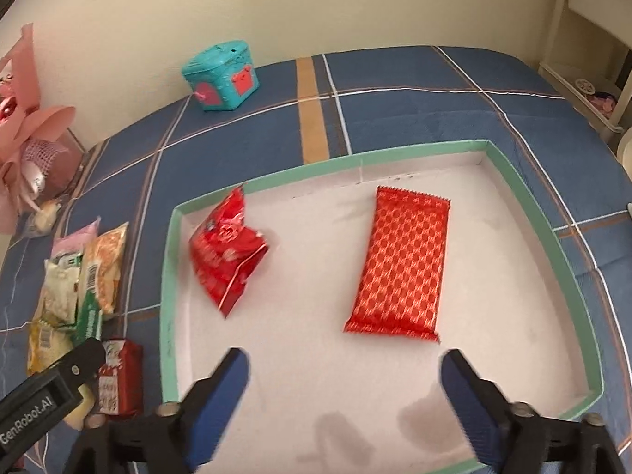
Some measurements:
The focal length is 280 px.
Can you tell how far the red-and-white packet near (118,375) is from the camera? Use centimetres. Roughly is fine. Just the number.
16
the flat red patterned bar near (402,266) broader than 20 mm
Yes
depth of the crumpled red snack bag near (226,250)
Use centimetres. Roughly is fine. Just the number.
17
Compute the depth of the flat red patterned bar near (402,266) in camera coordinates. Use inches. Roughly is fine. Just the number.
7
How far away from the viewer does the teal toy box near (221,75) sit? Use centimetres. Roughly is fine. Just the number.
27
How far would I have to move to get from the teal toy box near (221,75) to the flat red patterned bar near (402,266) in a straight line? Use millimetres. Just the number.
320
